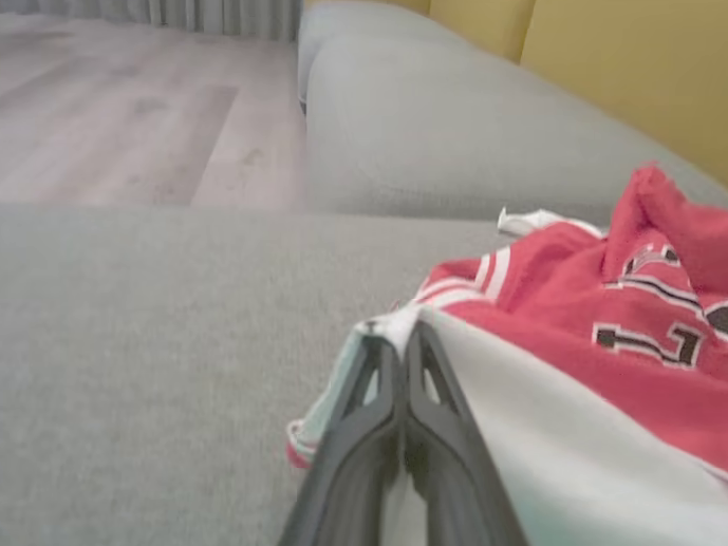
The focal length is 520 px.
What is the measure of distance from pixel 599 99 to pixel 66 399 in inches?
45.66

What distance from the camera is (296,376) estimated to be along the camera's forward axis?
214 millimetres

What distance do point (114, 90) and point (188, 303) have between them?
1929mm

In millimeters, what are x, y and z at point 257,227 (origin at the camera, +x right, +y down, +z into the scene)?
(-68, -29, 339)

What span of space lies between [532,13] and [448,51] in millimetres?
386

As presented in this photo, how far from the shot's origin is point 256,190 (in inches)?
50.86

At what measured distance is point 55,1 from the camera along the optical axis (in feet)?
9.876

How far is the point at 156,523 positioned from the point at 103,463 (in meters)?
0.032

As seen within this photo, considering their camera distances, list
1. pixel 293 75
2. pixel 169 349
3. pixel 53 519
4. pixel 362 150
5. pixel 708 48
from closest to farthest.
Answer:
pixel 53 519 < pixel 169 349 < pixel 362 150 < pixel 708 48 < pixel 293 75

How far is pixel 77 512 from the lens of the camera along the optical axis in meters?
0.157

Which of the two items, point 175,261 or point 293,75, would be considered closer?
point 175,261

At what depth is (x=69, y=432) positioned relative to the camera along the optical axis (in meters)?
0.183

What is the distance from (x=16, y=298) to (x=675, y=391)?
0.943ft

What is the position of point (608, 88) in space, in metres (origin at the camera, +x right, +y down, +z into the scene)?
(0.511, -0.388, 1.061)

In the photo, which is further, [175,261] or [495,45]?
[495,45]

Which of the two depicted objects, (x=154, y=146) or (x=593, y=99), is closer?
(x=593, y=99)

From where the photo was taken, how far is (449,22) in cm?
212.0

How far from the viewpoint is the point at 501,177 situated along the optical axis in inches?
23.02

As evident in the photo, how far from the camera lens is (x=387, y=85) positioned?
84.5cm

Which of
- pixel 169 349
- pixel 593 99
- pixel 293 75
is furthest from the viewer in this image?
pixel 293 75

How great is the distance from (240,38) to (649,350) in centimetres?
336.0

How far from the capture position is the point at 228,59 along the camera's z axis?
2.580m

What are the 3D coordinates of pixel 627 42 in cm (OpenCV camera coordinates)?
(52.7, -46.3, 101.3)
